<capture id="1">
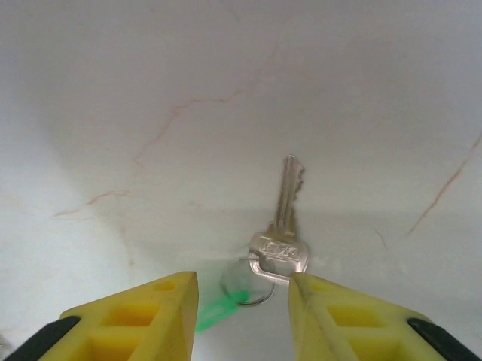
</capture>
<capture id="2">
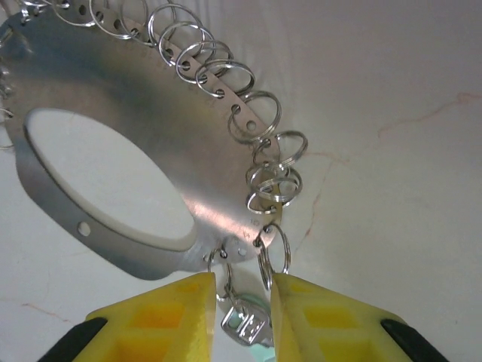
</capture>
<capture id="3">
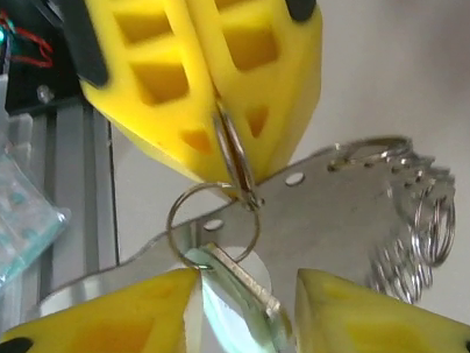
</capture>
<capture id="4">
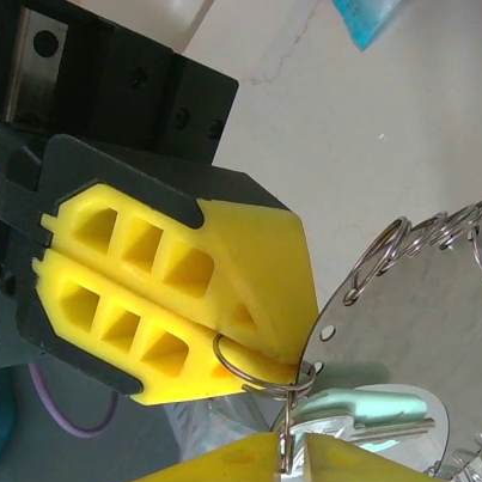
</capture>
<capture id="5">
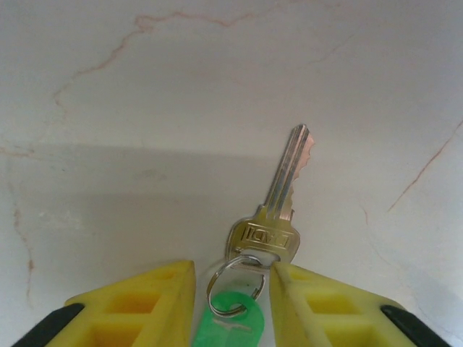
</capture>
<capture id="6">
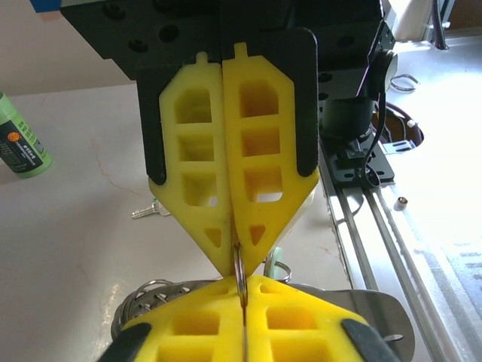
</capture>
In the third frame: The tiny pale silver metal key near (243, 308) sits 0.5cm from the gripper's fingertips.
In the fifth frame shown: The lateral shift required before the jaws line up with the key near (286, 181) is 1.7cm right.
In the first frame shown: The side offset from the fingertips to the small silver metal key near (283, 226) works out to 1.6cm right.
